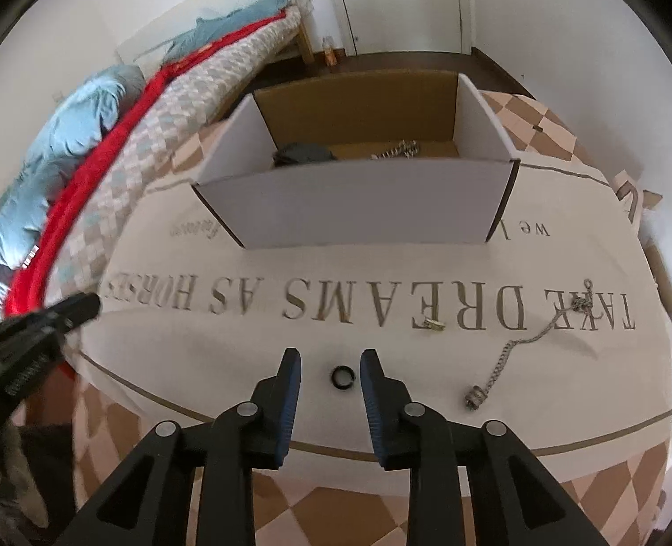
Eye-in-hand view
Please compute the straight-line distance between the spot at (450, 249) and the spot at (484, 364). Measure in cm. 7.5 centimetres.
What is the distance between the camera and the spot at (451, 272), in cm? 15.8 centimetres.
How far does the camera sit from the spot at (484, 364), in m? 0.128 metres.
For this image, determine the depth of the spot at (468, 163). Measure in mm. 109 millimetres.
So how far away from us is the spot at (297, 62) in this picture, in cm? 162.2 centimetres.
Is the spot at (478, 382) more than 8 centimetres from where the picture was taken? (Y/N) Y.
